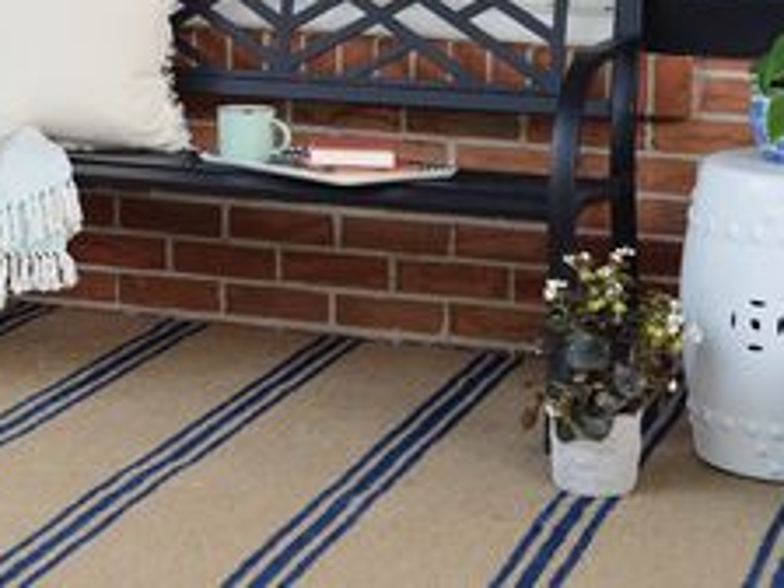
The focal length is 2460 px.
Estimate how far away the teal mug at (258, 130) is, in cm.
480.9
